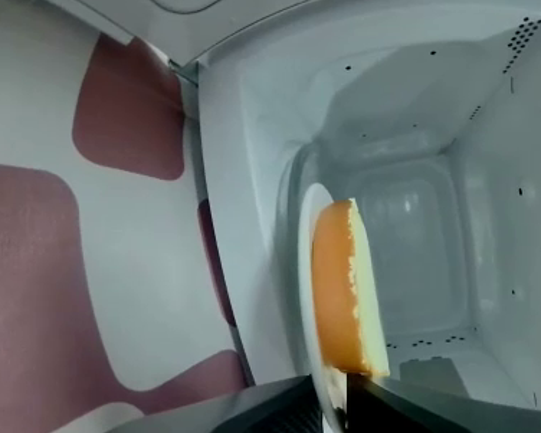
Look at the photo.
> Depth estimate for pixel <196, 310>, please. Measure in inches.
Approximately 4.2 inches.
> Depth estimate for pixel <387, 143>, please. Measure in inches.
Approximately 10.6 inches.
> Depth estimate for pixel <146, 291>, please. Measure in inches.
Approximately 3.5 inches.
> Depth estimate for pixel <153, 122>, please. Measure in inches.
Approximately 4.6 inches.
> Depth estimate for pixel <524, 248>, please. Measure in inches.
Approximately 4.6 inches.
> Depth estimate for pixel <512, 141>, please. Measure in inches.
Approximately 4.8 inches.
